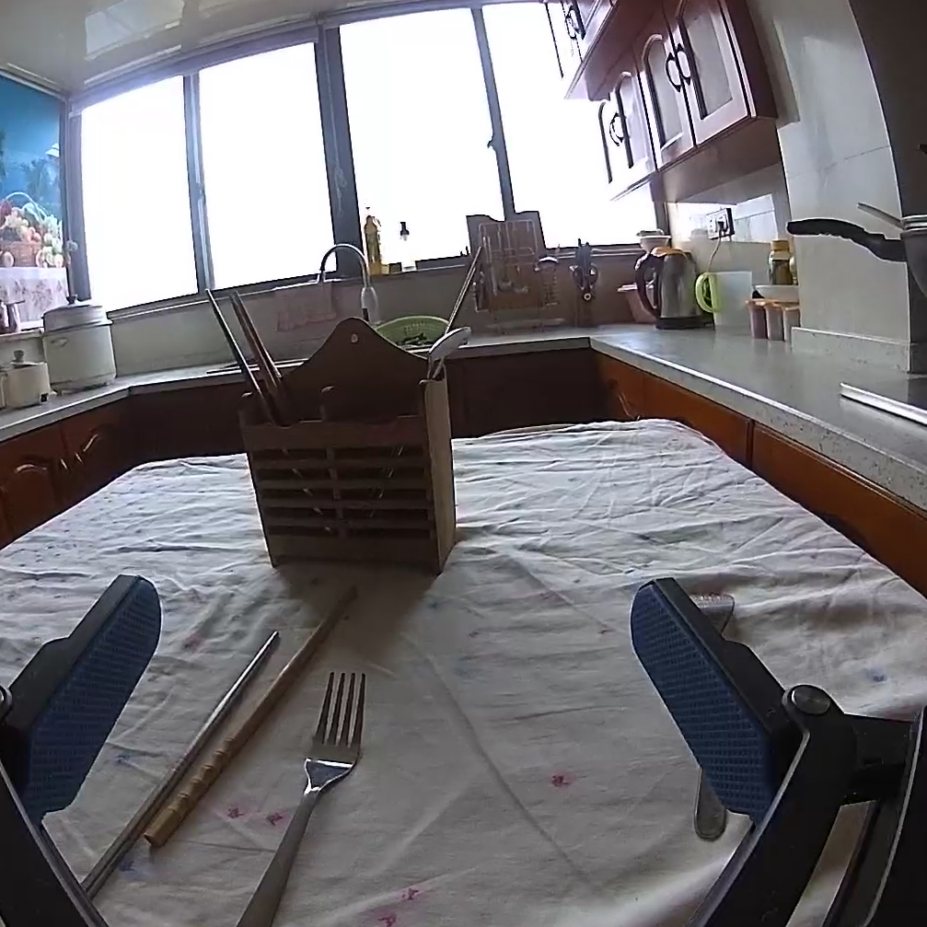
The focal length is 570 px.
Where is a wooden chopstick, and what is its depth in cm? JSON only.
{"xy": [257, 713], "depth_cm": 25.0}
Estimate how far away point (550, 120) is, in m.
2.076
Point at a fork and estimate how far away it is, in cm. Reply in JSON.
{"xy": [303, 805], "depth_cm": 19.2}
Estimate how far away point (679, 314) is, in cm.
147.7
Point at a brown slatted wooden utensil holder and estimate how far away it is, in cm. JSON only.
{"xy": [355, 490], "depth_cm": 40.8}
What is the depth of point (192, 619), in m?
0.356
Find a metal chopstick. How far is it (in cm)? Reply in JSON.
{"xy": [188, 759], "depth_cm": 21.7}
